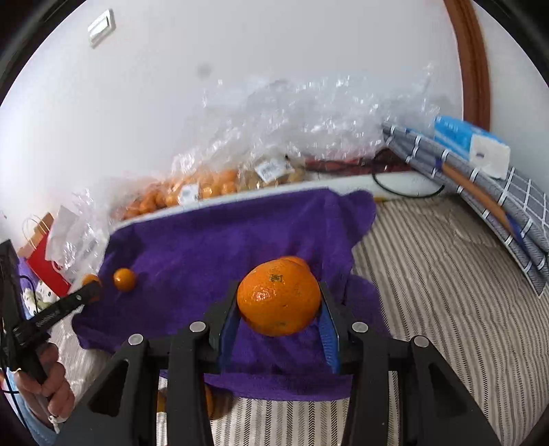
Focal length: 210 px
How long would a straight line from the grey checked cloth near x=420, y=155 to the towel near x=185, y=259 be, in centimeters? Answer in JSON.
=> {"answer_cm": 32.9}
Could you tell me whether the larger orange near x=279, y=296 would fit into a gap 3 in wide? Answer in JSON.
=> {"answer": true}
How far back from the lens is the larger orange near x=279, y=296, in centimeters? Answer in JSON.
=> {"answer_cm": 9.0}
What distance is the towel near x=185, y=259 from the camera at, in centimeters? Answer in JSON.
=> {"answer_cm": 25.4}
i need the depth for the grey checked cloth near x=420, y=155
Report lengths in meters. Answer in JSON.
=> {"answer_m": 0.209}
